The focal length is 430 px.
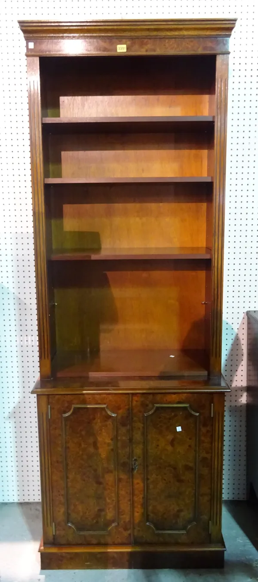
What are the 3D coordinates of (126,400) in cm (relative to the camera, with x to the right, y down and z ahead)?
(-1, 51, 200)

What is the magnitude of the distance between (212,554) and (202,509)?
9.6 inches

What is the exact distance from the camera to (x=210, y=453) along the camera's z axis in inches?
80.5

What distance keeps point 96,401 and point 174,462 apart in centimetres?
48

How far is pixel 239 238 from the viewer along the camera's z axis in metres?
2.43

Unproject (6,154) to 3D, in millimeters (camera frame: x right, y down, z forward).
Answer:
(-669, -746, 2338)

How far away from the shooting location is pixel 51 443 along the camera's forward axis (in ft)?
6.75

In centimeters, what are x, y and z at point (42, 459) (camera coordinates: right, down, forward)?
(-42, 81, 206)

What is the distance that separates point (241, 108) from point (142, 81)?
0.56 meters

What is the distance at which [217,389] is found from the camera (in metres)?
1.98

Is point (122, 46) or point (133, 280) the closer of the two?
point (122, 46)

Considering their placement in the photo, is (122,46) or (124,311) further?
(124,311)

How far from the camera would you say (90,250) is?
2.29 m

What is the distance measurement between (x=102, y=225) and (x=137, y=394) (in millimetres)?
921

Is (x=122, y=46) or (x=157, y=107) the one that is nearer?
(x=122, y=46)

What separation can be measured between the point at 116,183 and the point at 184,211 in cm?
42

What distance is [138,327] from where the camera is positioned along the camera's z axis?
2412 mm

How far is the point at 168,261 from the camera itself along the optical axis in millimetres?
2350

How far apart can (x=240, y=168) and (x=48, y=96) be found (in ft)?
3.60

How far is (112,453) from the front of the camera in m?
2.05

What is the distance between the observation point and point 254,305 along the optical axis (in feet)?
8.17
